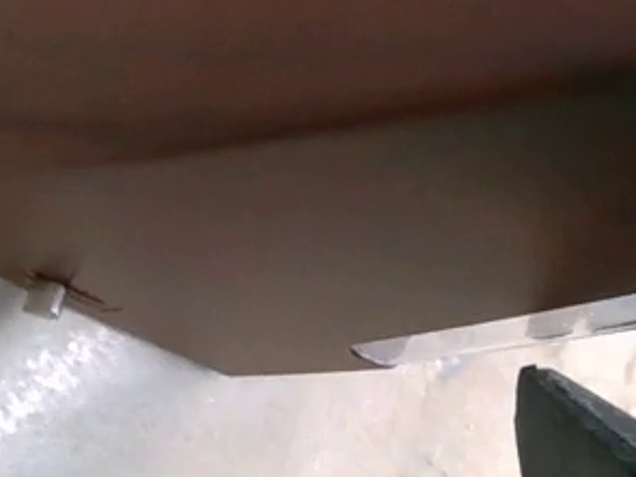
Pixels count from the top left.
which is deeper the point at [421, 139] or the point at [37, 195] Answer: point at [37, 195]
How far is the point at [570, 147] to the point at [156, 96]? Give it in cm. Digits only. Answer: 5.4
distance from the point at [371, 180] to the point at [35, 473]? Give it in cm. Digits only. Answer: 12.8
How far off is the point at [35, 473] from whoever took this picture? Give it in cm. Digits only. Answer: 20.7
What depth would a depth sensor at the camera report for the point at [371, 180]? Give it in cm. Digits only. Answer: 12.0
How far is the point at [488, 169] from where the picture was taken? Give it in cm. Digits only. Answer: 11.4
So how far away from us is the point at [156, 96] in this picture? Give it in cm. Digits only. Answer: 12.3
